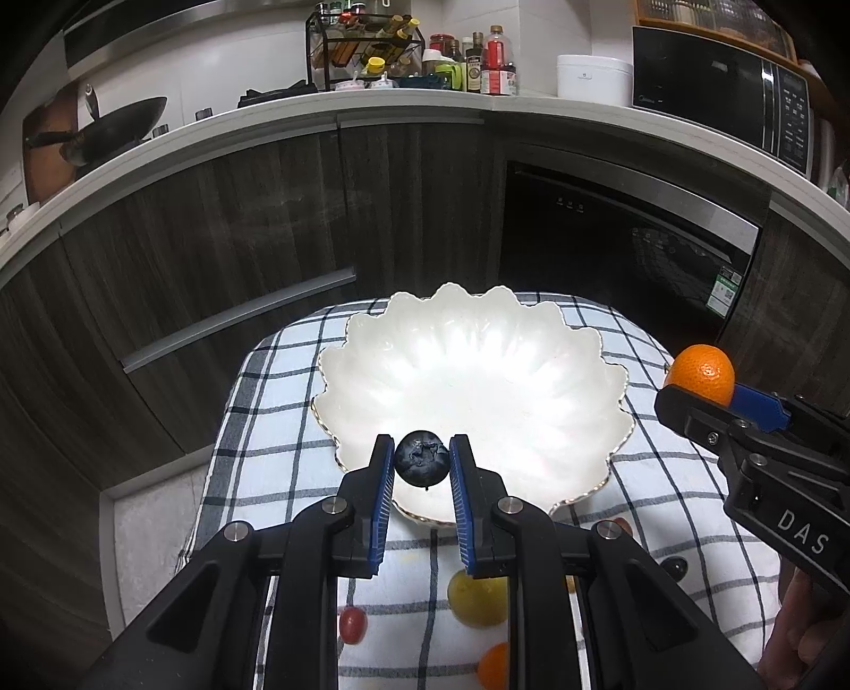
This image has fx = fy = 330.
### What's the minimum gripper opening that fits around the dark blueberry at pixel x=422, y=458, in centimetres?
That'd be about 2.0 cm.

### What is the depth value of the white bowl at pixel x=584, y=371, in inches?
It's 12.3 in away.

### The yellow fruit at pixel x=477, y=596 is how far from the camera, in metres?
It's about 0.161 m away.

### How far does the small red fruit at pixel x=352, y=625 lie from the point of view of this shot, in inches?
I'd say 6.6 in.

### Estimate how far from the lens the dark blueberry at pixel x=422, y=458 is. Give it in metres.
Roughly 0.115 m from the viewpoint.

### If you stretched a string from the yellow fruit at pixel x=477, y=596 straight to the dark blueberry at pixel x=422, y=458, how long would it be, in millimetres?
It's about 124 mm.

